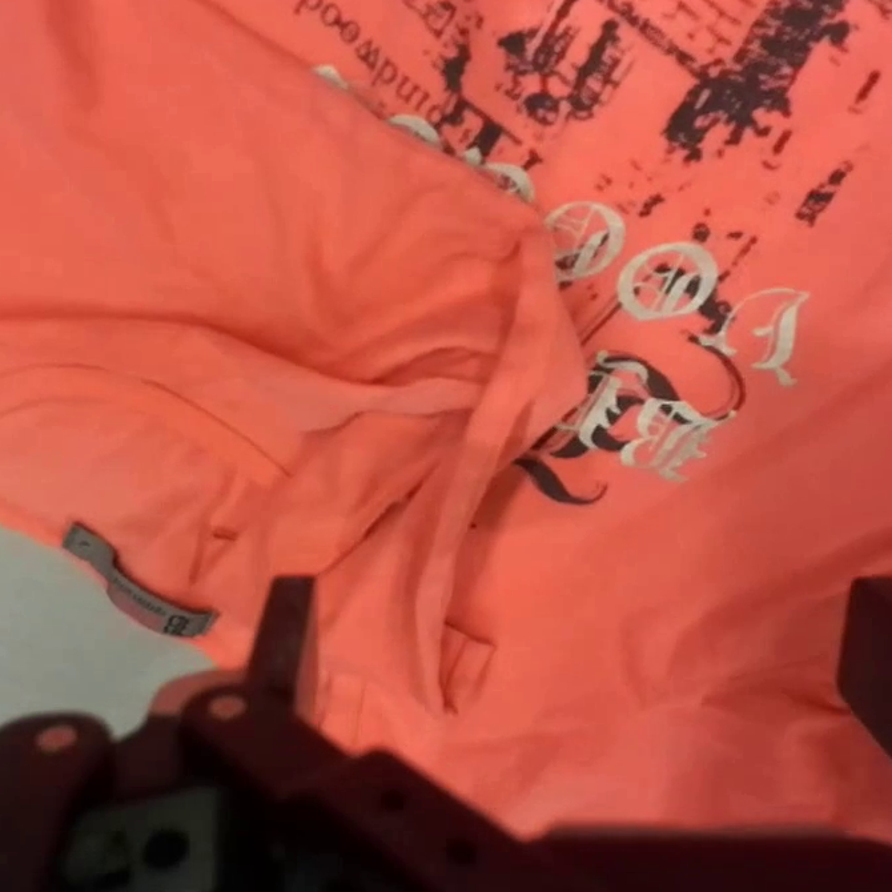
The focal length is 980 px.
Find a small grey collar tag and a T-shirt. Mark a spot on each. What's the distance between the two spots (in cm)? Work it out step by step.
Small grey collar tag: pixel (165, 617), depth ≈ 35.7 cm
T-shirt: pixel (160, 317), depth ≈ 30.5 cm
Difference across the image ≈ 10.1 cm
Depth difference = 35.7 - 30.5 = 5.2 cm
Distance = √(difference across the image² + depth difference²) = √(10.1² + 5.2²) = 11.4 cm
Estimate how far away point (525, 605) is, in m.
0.334
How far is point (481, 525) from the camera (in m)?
0.324
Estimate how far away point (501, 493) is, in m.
0.315
